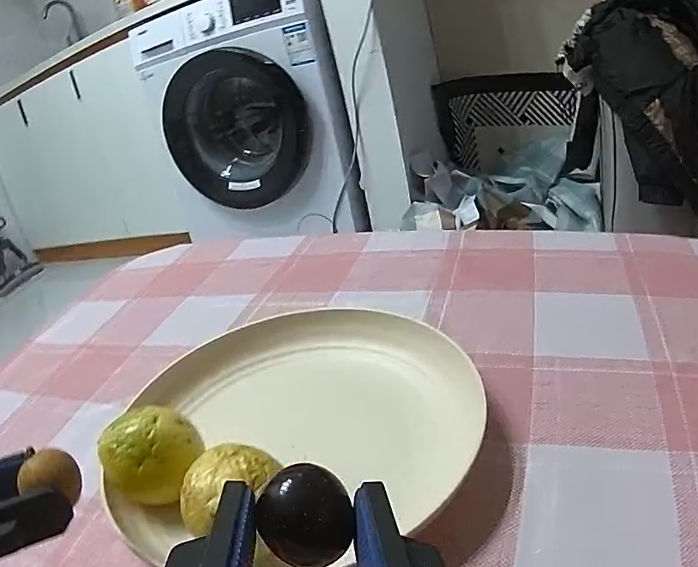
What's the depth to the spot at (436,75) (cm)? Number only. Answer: 173.5
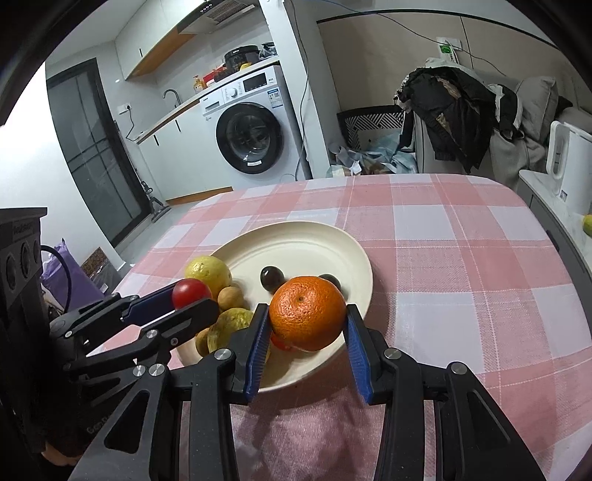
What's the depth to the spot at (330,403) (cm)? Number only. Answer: 12.9
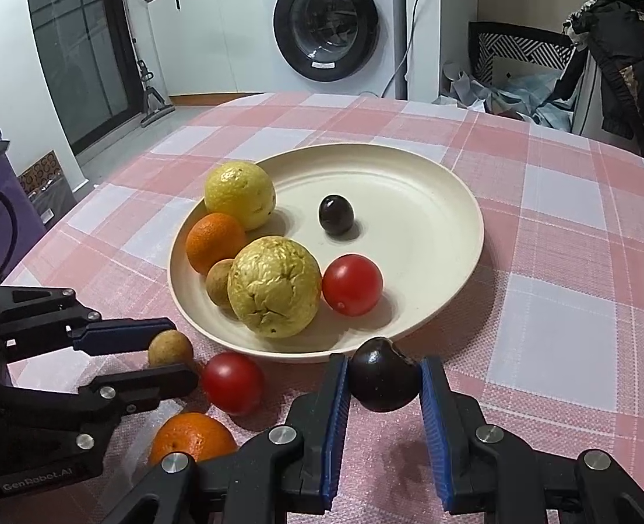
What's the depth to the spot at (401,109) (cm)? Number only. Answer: 39.3
